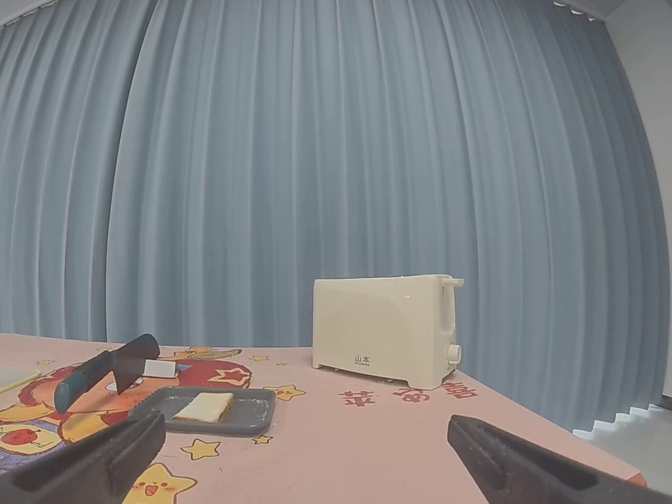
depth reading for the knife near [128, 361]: 39.6 centimetres
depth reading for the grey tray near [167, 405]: 33.8 centimetres
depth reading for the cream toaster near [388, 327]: 42.9 centimetres
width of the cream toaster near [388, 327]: 15.0 centimetres
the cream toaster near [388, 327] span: 23.2 centimetres
